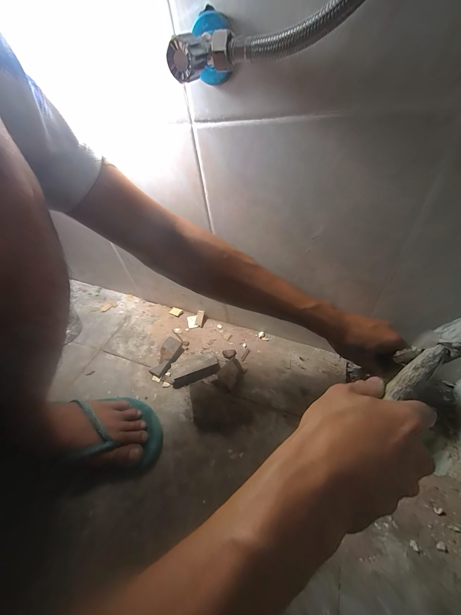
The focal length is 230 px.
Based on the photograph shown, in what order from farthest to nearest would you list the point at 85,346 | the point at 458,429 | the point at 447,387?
the point at 85,346 > the point at 447,387 > the point at 458,429

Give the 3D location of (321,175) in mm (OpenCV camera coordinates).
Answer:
(101, -147, 256)

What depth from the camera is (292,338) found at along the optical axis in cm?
47.5

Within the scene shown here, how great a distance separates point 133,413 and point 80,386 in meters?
0.152

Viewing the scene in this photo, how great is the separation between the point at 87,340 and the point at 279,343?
44.0 cm

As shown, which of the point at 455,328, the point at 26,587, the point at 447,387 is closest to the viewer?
the point at 455,328

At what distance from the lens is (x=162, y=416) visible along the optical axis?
39.9cm

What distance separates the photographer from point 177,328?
524 mm

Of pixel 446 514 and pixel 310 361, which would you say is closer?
pixel 446 514

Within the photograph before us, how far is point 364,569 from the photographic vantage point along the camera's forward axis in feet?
0.863

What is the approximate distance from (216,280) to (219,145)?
15.9 cm

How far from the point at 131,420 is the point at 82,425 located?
0.230 feet

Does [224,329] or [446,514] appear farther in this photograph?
[224,329]

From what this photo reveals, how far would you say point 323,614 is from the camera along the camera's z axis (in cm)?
24.3

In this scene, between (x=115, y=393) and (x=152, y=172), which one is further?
(x=115, y=393)

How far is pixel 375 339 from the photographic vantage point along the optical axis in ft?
1.012

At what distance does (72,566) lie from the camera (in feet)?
1.017

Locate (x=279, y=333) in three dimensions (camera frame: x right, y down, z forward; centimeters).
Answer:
(10.3, 5.5, 48.4)

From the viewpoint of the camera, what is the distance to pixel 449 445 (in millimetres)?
359

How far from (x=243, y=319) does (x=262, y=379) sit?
130mm

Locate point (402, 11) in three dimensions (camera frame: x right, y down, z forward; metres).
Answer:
(0.151, -0.259, 0.200)

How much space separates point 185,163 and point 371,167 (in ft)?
0.722

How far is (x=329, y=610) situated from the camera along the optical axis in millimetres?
245
